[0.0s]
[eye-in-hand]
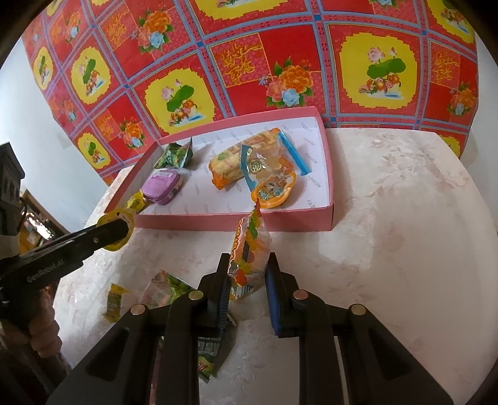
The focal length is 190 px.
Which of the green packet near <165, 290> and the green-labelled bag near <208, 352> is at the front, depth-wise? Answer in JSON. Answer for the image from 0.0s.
{"answer": "green-labelled bag"}
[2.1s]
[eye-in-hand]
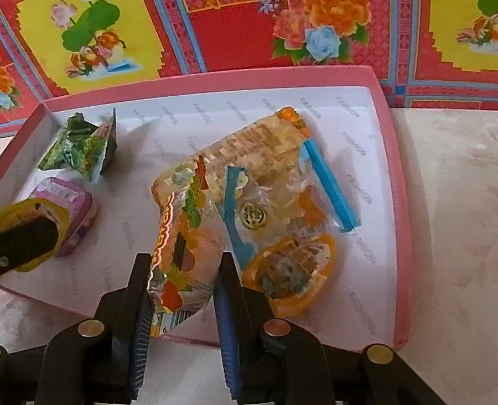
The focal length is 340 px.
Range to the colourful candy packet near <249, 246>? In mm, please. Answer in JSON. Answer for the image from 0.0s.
{"answer_mm": 98}
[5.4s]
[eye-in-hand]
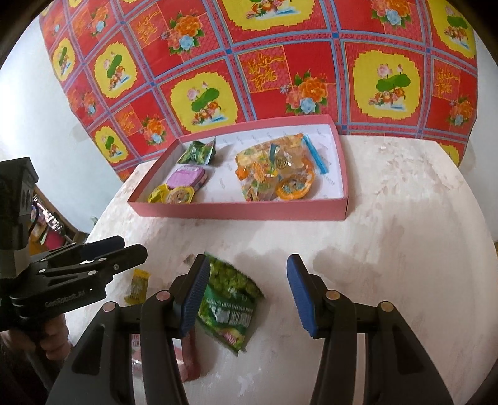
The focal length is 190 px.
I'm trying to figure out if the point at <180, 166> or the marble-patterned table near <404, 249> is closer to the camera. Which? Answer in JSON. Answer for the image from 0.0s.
{"answer": "marble-patterned table near <404, 249>"}
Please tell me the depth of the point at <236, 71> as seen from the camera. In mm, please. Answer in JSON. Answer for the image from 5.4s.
{"answer_mm": 225}
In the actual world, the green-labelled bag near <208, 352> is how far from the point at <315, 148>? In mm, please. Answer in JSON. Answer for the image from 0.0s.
{"answer_mm": 225}
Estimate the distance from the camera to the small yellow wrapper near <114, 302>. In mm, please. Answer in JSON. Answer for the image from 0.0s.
{"answer_mm": 136}
